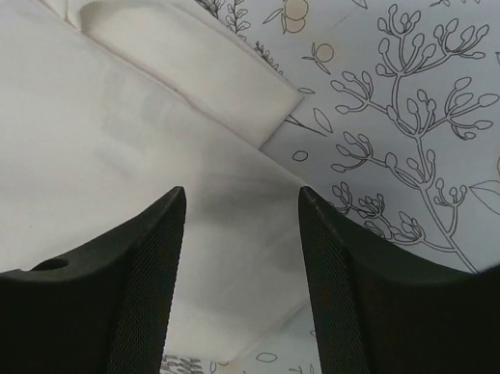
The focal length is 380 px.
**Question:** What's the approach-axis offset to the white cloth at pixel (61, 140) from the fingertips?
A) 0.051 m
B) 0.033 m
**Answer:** A

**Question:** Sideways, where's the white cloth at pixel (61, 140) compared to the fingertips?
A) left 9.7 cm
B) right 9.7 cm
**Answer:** A

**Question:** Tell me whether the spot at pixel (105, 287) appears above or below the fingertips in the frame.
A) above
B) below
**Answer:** B

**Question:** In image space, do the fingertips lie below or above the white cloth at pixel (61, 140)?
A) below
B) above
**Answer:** A

